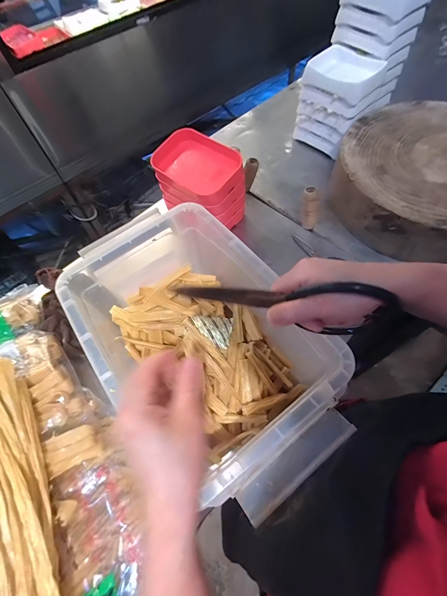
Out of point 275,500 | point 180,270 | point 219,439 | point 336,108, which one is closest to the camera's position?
point 275,500

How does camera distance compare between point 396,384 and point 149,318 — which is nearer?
point 149,318

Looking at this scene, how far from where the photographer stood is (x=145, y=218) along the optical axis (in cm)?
50.9

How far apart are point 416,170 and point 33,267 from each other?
170.5 centimetres

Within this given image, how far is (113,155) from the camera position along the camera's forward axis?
4.843ft

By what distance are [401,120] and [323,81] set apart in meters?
0.20

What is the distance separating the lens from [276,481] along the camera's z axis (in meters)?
0.32

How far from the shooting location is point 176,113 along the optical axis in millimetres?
1278

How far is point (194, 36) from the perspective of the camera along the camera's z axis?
103.0 cm

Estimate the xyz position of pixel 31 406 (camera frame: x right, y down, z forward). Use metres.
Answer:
(-0.280, 0.158, 0.423)

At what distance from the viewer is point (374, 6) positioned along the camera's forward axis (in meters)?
0.58

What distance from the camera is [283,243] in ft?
2.12

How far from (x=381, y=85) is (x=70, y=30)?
1251 millimetres

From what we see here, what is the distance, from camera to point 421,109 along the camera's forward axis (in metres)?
0.65

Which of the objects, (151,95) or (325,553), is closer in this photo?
(325,553)

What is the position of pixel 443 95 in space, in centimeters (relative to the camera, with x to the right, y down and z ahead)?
(79.1, -72.9, 104.4)

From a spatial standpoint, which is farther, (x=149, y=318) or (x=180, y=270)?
(x=180, y=270)

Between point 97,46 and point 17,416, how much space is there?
1.45 metres

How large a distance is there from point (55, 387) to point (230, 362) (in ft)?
0.90

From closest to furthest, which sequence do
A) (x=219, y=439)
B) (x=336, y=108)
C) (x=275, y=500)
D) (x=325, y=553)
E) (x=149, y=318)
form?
(x=325, y=553) → (x=275, y=500) → (x=219, y=439) → (x=149, y=318) → (x=336, y=108)

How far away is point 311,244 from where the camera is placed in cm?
62.3

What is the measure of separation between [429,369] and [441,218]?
35.13 inches

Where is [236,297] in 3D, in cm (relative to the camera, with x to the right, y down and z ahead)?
(1.3, -0.1, 30.9)
